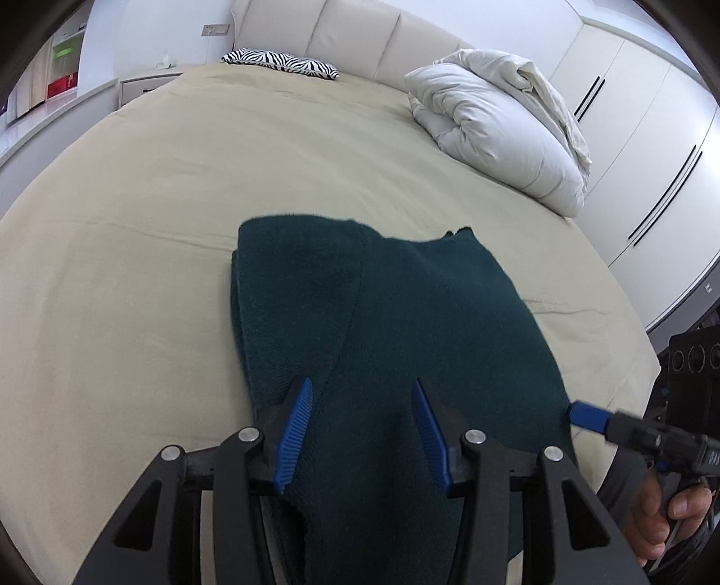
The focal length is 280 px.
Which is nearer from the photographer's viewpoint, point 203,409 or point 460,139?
point 203,409

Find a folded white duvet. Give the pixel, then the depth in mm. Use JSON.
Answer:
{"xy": [495, 135], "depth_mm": 515}

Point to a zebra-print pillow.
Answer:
(279, 63)

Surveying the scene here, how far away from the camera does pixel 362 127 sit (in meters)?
0.506

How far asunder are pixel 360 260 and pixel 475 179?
1.775 ft

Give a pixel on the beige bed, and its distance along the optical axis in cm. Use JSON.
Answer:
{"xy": [135, 234], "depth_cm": 15.4}

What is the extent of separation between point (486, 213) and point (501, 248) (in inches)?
4.12

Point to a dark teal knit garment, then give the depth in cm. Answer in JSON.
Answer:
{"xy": [383, 306], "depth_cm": 17.0}

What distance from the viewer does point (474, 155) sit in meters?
0.584

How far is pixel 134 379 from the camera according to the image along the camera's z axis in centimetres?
10.9

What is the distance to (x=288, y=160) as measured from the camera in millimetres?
301

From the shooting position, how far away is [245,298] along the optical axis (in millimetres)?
140

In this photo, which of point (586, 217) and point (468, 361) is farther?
point (586, 217)

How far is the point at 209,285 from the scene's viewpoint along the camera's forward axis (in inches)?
6.34

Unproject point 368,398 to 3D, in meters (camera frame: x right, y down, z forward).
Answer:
(0.004, 0.044, 0.135)

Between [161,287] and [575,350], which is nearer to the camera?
[161,287]

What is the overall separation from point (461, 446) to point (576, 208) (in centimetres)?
110.1

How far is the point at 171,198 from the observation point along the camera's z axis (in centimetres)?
19.1

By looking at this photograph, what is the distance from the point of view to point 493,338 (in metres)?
0.183

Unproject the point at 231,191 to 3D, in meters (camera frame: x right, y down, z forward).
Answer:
(-0.123, -0.114, 0.225)

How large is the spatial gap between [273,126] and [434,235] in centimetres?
31.6
